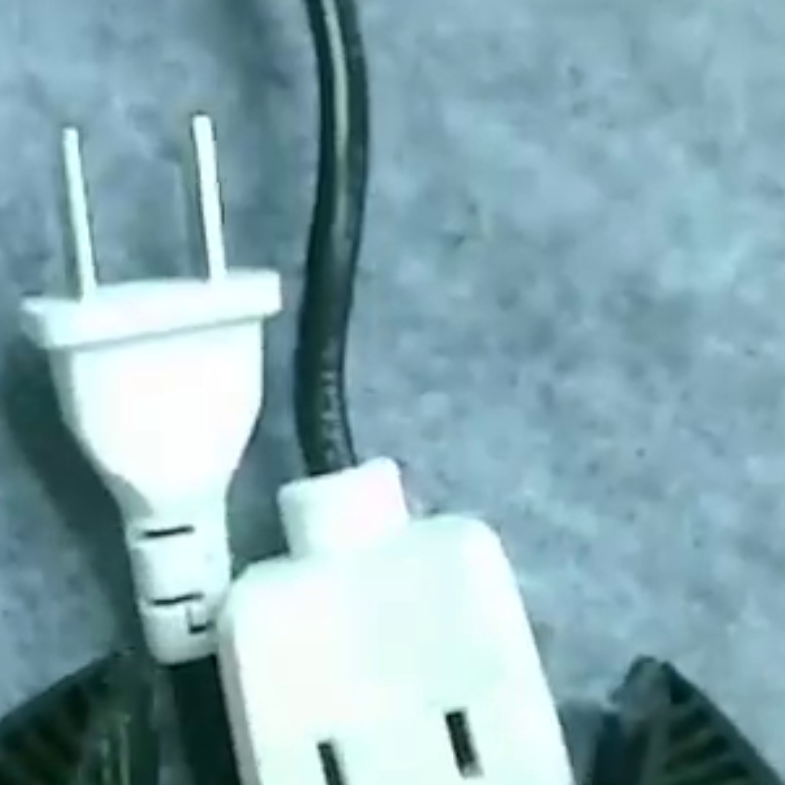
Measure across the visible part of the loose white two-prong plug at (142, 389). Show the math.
True span ≈ 2.0 cm
Edge pixels: (66, 419), (261, 344)
Span in pixels = √((261 - 66)² + (419 - 344)²) = 209 px
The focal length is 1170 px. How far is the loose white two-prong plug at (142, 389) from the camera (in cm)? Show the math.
Depth = focal length × true span / span in pixels = 1170 × 2.0 / 209 = 11.2 cm
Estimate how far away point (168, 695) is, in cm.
12.8
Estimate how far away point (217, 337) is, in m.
0.11
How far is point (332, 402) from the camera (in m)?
0.12
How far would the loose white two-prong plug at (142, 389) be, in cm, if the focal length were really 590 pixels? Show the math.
Depth = focal length × true span / span in pixels = 590 × 2.0 / 209 = 5.6 cm
